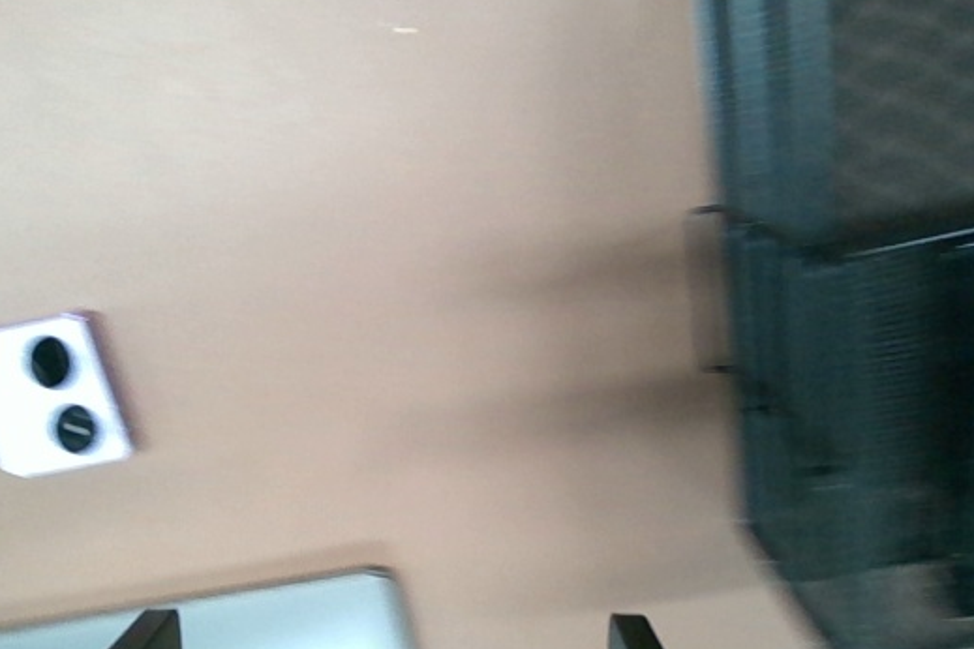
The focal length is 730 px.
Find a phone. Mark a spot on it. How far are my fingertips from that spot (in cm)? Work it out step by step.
Where the fingertips would meet: at (401, 632), depth ≈ 16.4 cm
Phone: at (38, 394), depth ≈ 41.3 cm
Ahead = object depth − fingertip depth = 41.3 − 16.4 = 24.9 cm
Right of the fingertips ≈ -22.5 cm
Down from the fingertips ≈ -4.5 cm
Distance = √(ahead² + right² + down²) = √(24.9² + (-22.5)² + (-4.5)²) = 33.9 cm
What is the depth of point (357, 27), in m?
0.359
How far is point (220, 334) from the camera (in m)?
0.407
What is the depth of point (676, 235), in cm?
38.6
